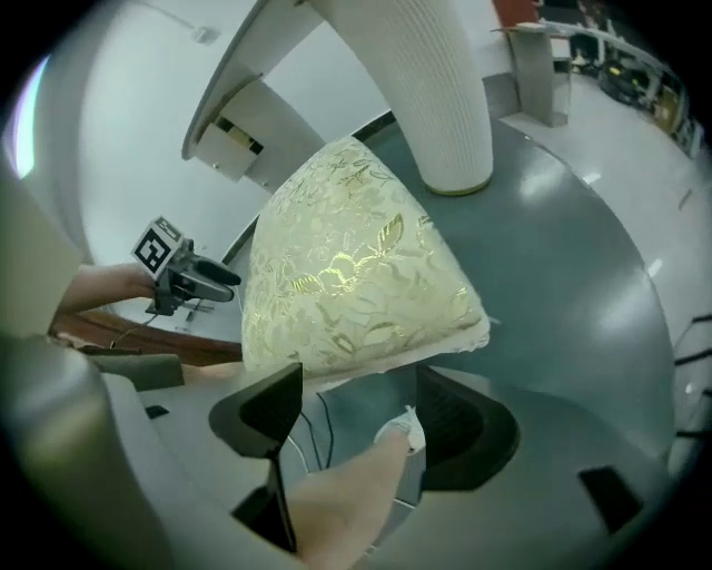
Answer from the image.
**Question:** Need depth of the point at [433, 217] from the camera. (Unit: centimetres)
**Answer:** 56.3 centimetres

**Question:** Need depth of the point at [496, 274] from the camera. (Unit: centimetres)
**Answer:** 39.7 centimetres

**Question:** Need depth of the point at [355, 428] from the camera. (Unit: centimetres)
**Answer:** 47.9 centimetres

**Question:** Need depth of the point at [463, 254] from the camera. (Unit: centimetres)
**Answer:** 46.7 centimetres

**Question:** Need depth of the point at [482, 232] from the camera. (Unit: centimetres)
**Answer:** 45.0 centimetres

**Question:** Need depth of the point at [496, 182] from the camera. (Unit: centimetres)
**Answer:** 45.1 centimetres

